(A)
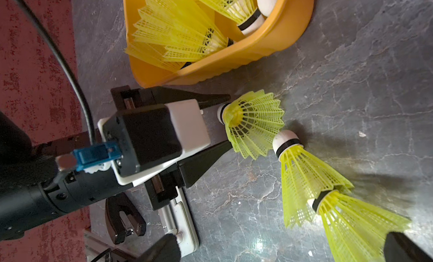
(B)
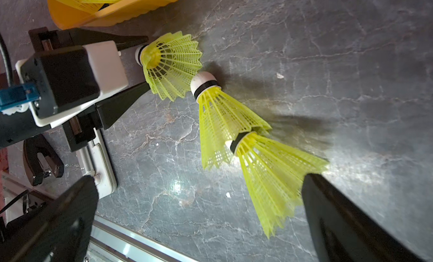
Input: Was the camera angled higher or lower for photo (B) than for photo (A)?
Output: lower
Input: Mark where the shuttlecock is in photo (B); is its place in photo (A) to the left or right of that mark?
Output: right
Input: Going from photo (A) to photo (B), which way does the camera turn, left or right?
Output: right
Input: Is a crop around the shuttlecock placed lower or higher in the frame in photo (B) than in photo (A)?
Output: higher
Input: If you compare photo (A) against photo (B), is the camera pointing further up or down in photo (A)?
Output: up
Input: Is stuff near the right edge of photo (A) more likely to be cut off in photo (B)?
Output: no
